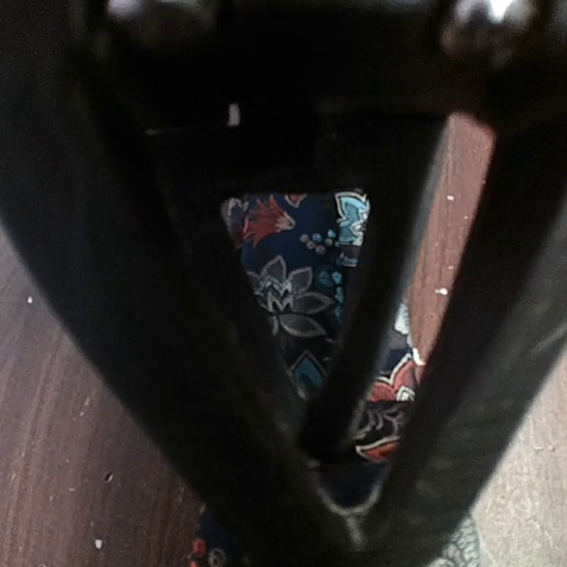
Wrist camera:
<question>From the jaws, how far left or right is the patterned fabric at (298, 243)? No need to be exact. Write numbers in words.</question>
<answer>left: one centimetre</answer>
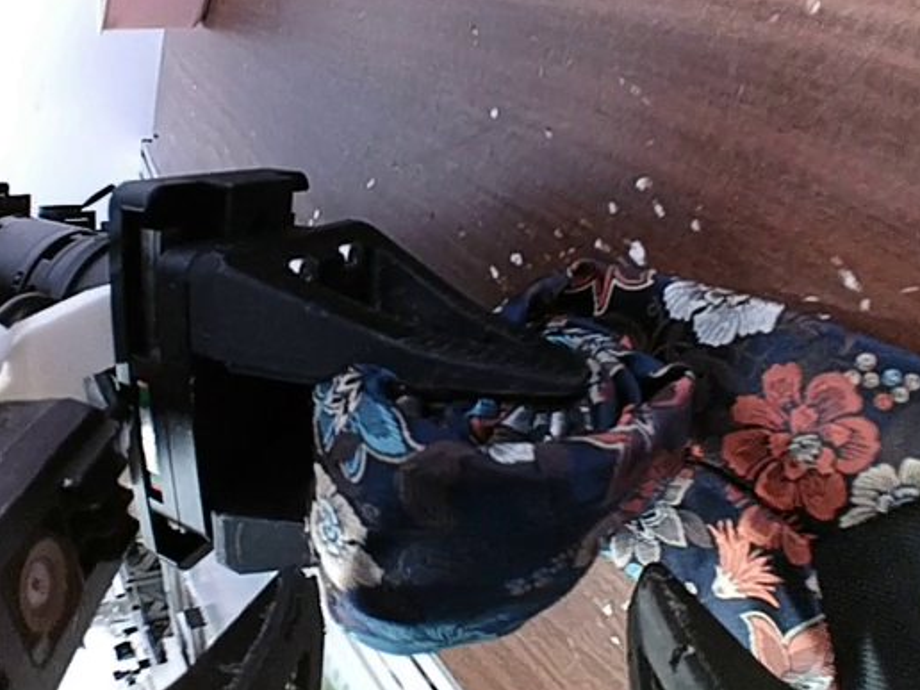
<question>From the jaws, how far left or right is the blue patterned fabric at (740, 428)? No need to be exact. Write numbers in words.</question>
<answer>right: five centimetres</answer>
